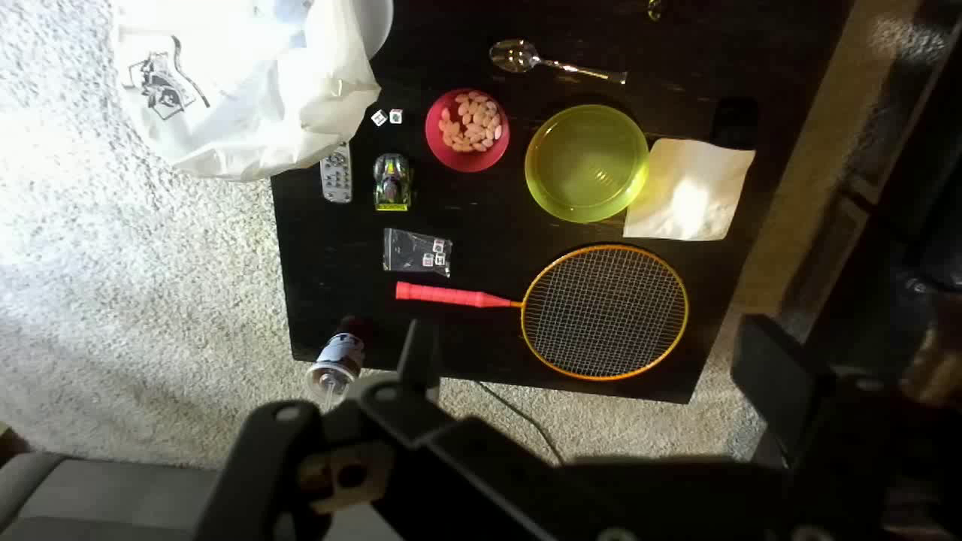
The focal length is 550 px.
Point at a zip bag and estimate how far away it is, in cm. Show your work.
Location: (414, 252)
Opposite edges: (383, 249), (450, 256)
Apparent size = √((450 - 383)² + (256 - 249)²) = 67 px
Actual size ≈ 11.5 cm
Distance from the camera = focal length · actual size / apparent size = 550 · 11.5 / 67 = 94.4 cm
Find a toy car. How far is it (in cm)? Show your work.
Location: (391, 183)
Opposite edges: (393, 153), (393, 210)
Apparent size = 210 - 153 = 57 px
Actual size ≈ 8.8 cm
Distance from the camera = focal length · actual size / apparent size = 550 · 8.8 / 57 = 84.9 cm
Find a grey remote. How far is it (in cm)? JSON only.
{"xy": [337, 176], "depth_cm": 86.7}
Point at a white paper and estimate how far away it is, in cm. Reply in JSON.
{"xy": [691, 191], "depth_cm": 86.6}
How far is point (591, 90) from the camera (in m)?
0.793
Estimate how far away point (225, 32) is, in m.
0.541
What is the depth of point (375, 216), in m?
0.919
